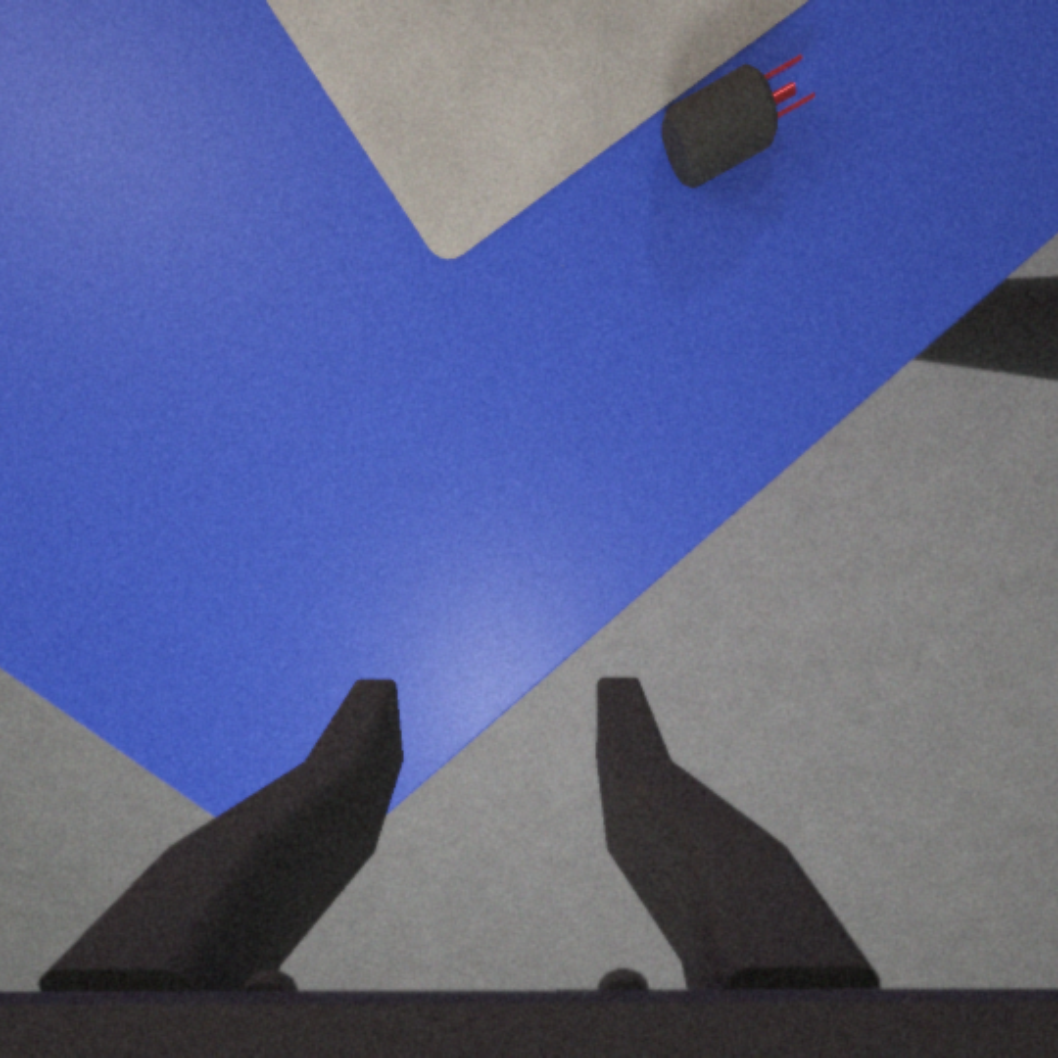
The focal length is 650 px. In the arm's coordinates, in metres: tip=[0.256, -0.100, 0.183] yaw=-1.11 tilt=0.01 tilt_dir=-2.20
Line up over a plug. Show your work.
Plug: at (725, 122)
Where the gripper would land: (522, 488)
Offset right in the picture ≈ 0.073 m
Offset up in the picture ≈ 0.138 m
Picture right, in the arm's axes = (cos(yaw), sin(yaw)) = (cos(-1.11), sin(-1.11)) = (0.445, -0.896)
Picture up, in the arm's axes = (-sin(yaw), cos(yaw)) = (0.896, 0.445)
Move = offset right * picture right + offset up * picture up = 0.073 * (0.445, -0.896) + 0.138 * (0.896, 0.445) = (0.156, -0.004) m
New position = tip + move = (0.256, -0.100) + (0.156, -0.004) = (0.412, -0.104) m
Distance to move = sqrt(0.156^2 + (-0.004)^2) = 0.156 m
Lined up to begin with (within 0.02 m)? 0.156 >= 0.02, so no
